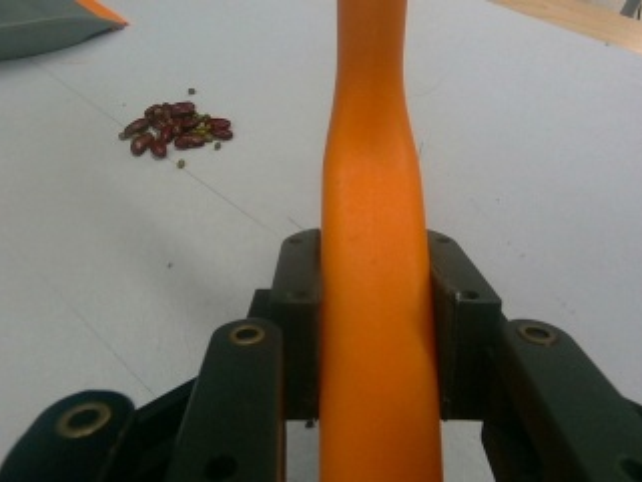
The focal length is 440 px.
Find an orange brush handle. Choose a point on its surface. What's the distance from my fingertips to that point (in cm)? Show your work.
Where the fingertips would meet: at (360, 266), depth ≈ 11.2 cm
Orange brush handle: at (378, 350), depth ≈ 8.0 cm
Ahead = object depth - fingertip depth = 8.0 - 11.2 = -3.2 cm
Right of the fingertips ≈ 0.1 cm
Down from the fingertips ≈ 1.4 cm
Distance = √(ahead² + right² + down²) = √((-3.2)² + 0.1² + 1.4²) = 3.5 cm
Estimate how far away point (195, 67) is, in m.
0.31
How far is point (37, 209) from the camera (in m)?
0.24
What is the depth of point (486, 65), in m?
0.32
